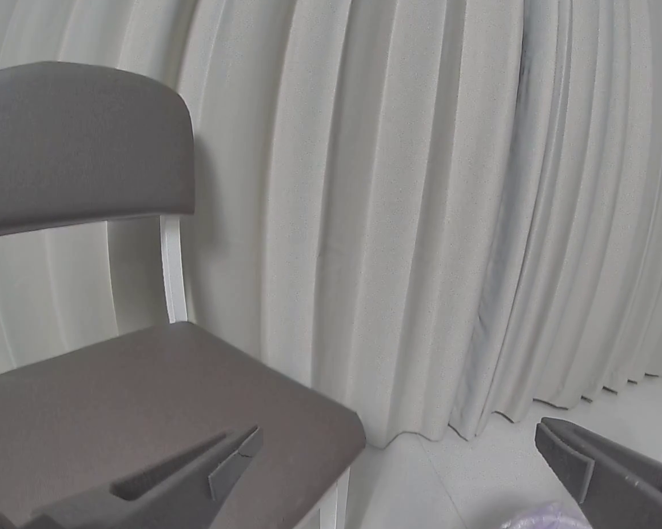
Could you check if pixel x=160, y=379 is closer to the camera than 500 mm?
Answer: Yep
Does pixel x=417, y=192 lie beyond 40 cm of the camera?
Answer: Yep
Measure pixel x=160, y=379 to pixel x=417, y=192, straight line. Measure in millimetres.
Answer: About 520 mm
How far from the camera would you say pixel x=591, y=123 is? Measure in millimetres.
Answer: About 578 mm
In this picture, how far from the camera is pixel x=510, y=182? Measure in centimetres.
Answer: About 59.7 cm
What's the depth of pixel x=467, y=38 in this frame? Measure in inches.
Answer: About 21.2 in
